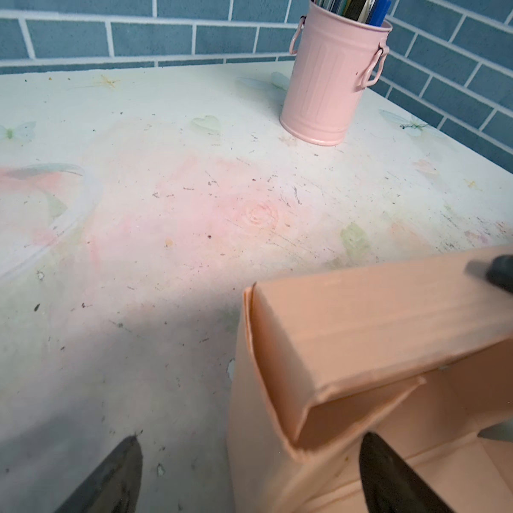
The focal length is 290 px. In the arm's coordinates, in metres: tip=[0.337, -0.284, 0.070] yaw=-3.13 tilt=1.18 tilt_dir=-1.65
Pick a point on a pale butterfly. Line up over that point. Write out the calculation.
Pale butterfly: at (21, 134)
Going straight down, the gripper lands at: (219, 480)
Error right in the image ≈ -0.201 m
Error up in the image ≈ 0.255 m
Image right, in the arm's axes = (cos(yaw), sin(yaw)) = (cos(-3.13), sin(-3.13)) = (-1.000, -0.012)
Image up, in the arm's axes = (-sin(yaw), cos(yaw)) = (0.012, -1.000)
Move = error right * image right + error up * image up = -0.201 * (-1.000, -0.012) + 0.255 * (0.012, -1.000) = (0.204, -0.253) m
New position = tip + move = (0.337, -0.284) + (0.204, -0.253) = (0.541, -0.537) m
Distance to move = sqrt(0.204^2 + (-0.253)^2) = 0.325 m
Lined up before moving (within 0.02 m)? 0.325 >= 0.02, so no
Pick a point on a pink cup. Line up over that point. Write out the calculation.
Pink cup: at (343, 47)
Going straight down, the gripper lands at: (219, 480)
Error right in the image ≈ 0.099 m
Error up in the image ≈ 0.348 m
Image right, in the arm's axes = (cos(yaw), sin(yaw)) = (cos(-3.13), sin(-3.13)) = (-1.000, -0.012)
Image up, in the arm's axes = (-sin(yaw), cos(yaw)) = (0.012, -1.000)
Move = error right * image right + error up * image up = 0.099 * (-1.000, -0.012) + 0.348 * (0.012, -1.000) = (-0.095, -0.349) m
New position = tip + move = (0.337, -0.284) + (-0.095, -0.349) = (0.242, -0.633) m
Distance to move = sqrt((-0.095)^2 + (-0.349)^2) = 0.362 m
Lined up before moving (within 0.02 m)? 0.362 >= 0.02, so no
